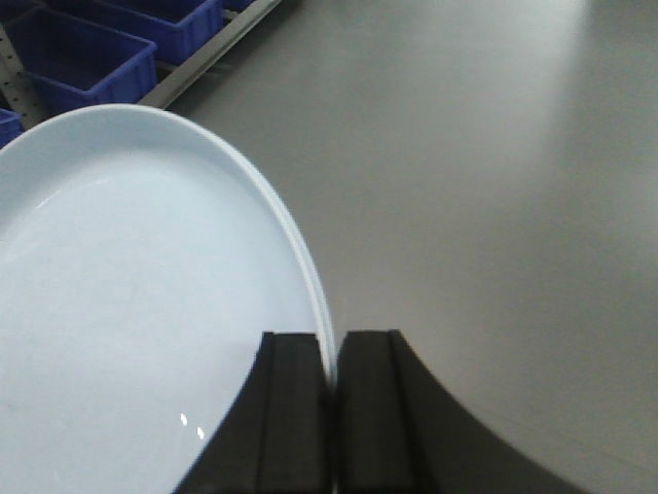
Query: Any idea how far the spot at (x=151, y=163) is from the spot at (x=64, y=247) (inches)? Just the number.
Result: 1.7
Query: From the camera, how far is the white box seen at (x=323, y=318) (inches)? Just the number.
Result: no white box in this image
